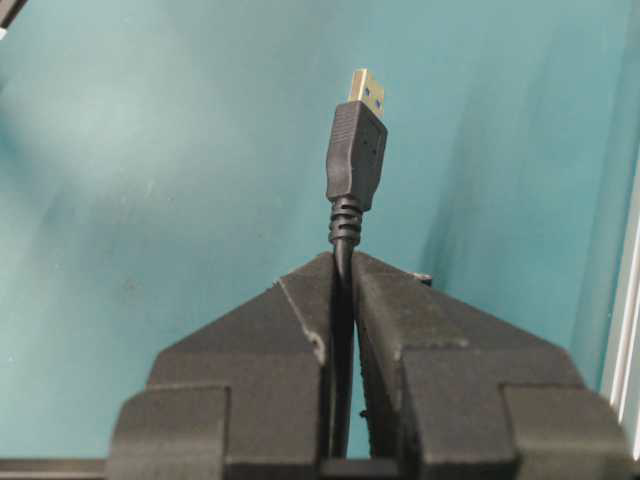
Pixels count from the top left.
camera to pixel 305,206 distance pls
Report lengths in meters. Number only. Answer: 0.215
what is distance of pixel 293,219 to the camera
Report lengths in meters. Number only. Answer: 0.213
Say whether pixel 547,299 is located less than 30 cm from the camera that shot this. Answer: yes
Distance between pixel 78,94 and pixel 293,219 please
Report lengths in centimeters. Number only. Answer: 9.1
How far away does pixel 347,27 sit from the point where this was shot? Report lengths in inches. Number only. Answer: 9.4
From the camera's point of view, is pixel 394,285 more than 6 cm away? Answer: yes
